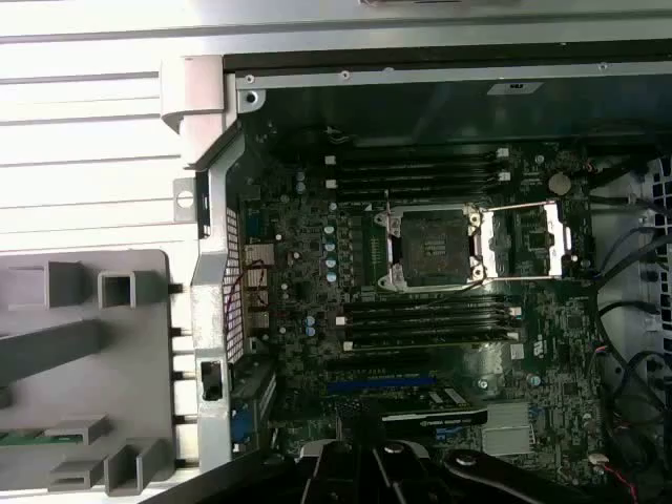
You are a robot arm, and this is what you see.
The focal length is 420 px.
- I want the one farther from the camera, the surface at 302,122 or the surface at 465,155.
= surface at 465,155
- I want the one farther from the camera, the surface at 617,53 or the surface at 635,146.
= surface at 635,146
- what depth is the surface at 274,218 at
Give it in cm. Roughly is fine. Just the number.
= 36
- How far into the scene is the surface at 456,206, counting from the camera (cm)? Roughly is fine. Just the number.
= 36
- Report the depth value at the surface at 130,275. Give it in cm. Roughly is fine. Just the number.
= 33
